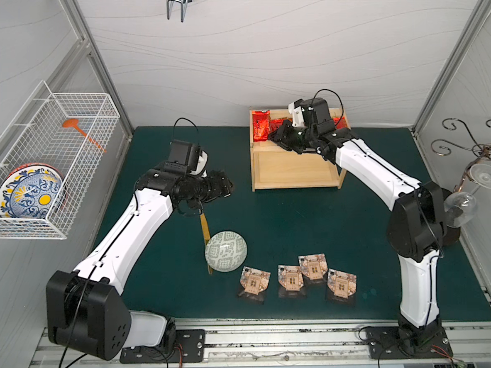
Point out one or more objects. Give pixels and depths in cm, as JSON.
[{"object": "white wire basket", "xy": [42, 173], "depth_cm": 62.4}, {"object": "green patterned round bowl", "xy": [226, 250], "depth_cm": 90.2}, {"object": "blue yellow patterned plate", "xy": [36, 190], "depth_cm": 63.6}]
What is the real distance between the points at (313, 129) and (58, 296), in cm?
56.6
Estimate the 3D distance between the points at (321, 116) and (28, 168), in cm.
63.0
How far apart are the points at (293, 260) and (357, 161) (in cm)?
40.7
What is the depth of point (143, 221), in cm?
50.1
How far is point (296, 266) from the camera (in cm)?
88.1
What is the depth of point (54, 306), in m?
0.410
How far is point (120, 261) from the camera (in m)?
0.444
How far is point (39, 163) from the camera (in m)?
0.614
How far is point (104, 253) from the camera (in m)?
0.446
